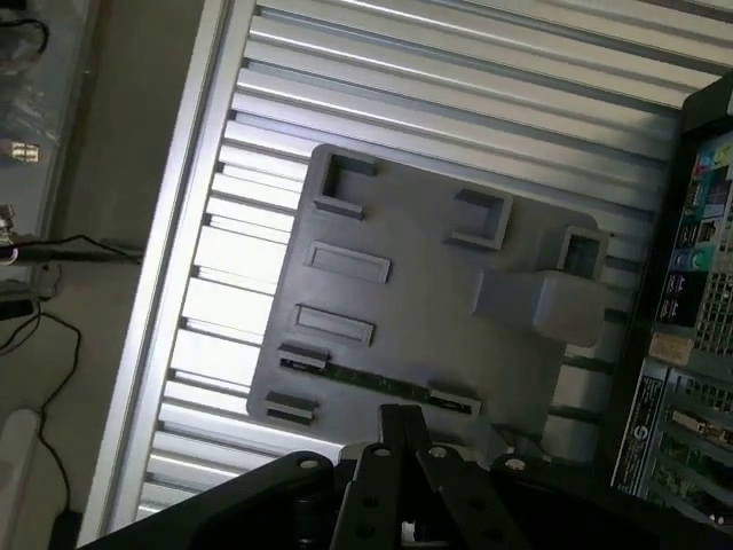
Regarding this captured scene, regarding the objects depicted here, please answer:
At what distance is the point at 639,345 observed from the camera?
1.051 ft

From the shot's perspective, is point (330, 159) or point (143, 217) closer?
point (330, 159)

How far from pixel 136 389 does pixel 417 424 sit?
28.6 centimetres

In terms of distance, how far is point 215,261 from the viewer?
1.100 ft

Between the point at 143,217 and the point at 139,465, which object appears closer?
the point at 139,465

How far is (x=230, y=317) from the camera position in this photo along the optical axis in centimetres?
33.6

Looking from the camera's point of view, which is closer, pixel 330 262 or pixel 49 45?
pixel 330 262

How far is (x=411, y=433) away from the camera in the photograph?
12.5 cm

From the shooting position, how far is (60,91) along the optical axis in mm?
1042

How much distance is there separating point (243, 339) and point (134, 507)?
0.151 meters

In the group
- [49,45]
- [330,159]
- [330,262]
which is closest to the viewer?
[330,159]

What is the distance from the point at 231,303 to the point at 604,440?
291mm

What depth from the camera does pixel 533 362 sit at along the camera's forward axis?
1.084 feet

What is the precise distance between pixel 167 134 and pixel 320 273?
1.019 m

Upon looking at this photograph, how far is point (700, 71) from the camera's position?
1.099 ft

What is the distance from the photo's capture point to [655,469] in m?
0.306

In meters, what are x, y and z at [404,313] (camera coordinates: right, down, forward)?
(0.028, 0.024, 0.327)

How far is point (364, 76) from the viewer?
336 millimetres

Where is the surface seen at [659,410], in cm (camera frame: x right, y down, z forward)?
(20.7, 9.2, 31.5)

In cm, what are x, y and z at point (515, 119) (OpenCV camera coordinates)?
(11.2, -12.0, 33.5)

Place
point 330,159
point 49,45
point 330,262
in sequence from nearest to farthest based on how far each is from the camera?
point 330,159
point 330,262
point 49,45

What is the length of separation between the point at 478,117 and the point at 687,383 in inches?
9.27

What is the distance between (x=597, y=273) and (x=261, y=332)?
0.237 m
